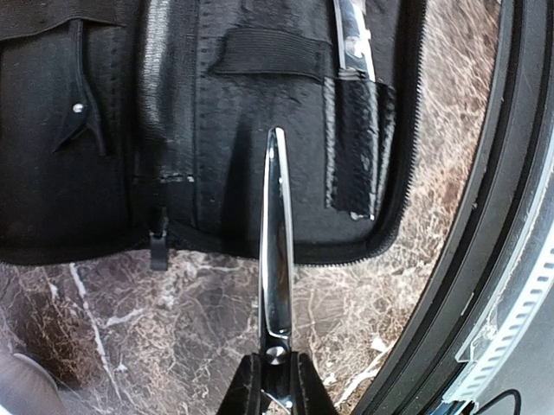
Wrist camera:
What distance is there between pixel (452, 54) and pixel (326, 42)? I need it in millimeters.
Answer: 64 millimeters
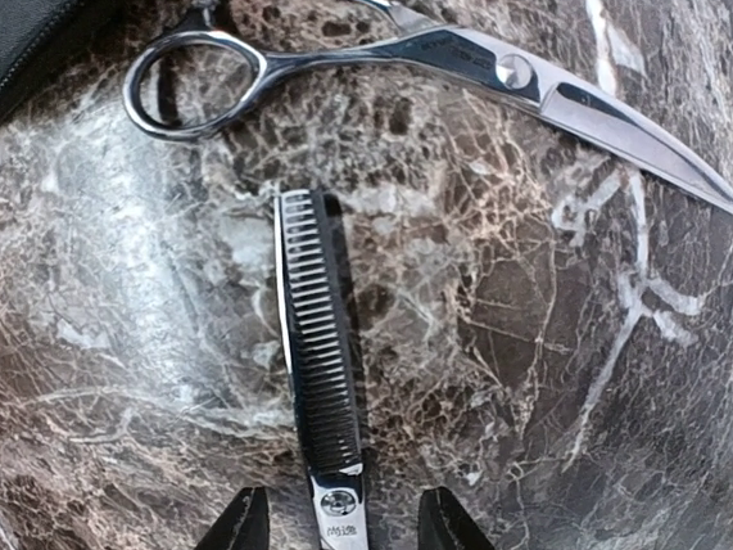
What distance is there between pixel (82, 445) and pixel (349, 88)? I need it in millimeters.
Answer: 112 millimeters
